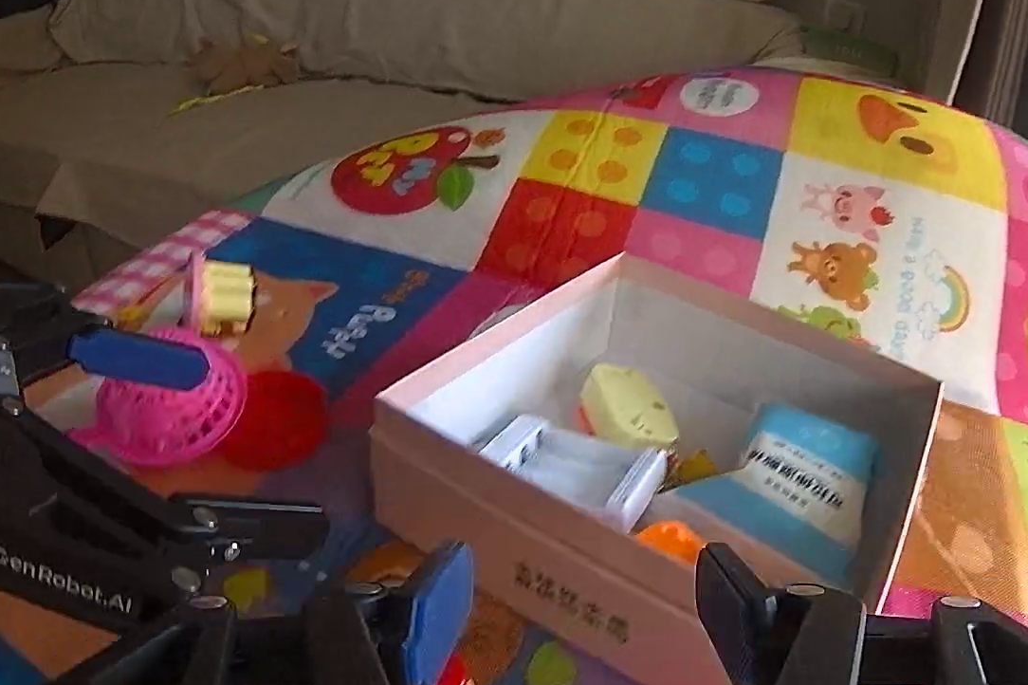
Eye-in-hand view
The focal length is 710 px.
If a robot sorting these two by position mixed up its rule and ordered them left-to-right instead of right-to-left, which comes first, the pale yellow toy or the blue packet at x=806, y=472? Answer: The pale yellow toy
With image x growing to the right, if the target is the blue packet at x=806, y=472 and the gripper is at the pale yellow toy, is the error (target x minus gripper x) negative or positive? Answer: Positive
